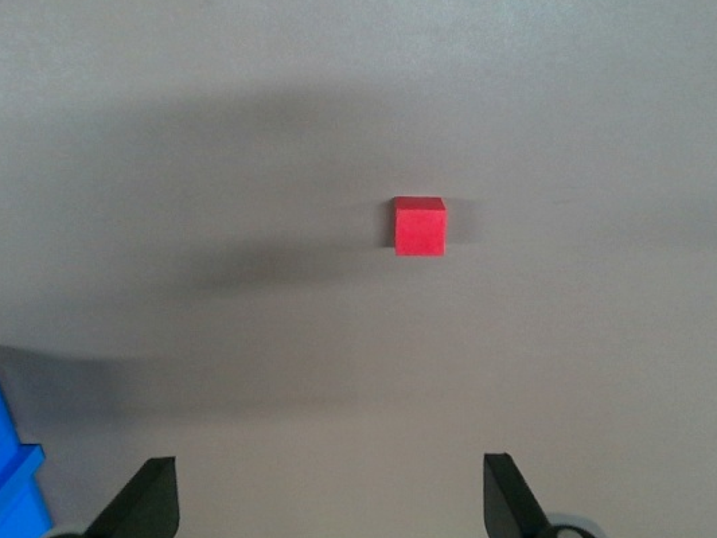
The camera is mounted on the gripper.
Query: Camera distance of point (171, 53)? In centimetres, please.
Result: 36.0 centimetres
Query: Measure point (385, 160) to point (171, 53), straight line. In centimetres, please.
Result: 16.6 centimetres
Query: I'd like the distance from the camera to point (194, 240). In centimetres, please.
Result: 41.3 centimetres
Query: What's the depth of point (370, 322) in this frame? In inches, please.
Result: 17.1 inches
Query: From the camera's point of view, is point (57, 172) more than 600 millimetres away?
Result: no
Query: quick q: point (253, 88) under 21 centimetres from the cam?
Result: no
